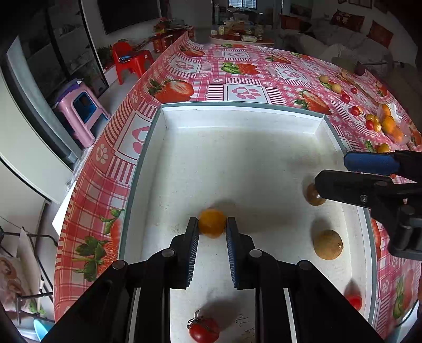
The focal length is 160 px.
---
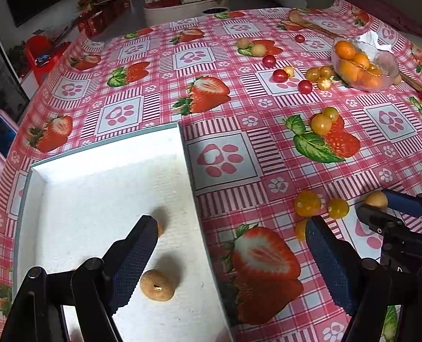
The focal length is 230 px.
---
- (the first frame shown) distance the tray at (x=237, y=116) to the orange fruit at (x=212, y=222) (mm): 126
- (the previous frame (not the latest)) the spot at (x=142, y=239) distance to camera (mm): 125
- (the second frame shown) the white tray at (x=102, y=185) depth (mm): 233
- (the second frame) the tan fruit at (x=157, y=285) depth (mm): 146
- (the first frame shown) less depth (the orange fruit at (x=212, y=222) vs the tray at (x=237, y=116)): orange fruit
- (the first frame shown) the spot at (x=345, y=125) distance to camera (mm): 205
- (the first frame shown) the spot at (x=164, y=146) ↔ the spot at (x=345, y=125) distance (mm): 297
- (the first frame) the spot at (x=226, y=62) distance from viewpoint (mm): 321
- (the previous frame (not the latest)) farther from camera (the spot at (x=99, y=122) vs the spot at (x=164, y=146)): spot at (x=99, y=122)
